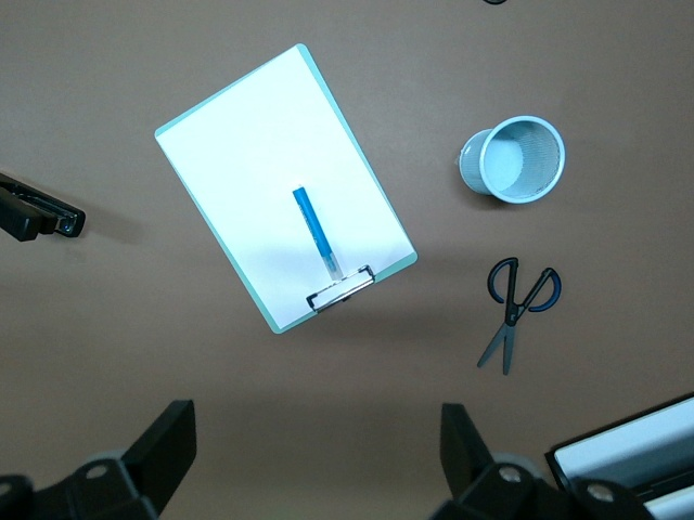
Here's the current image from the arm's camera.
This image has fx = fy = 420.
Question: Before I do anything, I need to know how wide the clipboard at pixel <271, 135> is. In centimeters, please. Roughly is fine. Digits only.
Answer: 22

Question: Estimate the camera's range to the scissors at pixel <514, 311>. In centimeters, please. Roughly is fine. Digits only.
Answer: 56

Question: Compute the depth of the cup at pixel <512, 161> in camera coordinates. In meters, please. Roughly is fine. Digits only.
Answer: 0.52

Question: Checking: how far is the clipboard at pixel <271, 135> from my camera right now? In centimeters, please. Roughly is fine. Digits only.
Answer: 53

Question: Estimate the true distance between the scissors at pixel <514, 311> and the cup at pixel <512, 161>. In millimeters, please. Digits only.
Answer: 197

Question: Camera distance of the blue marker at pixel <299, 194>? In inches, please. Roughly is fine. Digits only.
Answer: 21

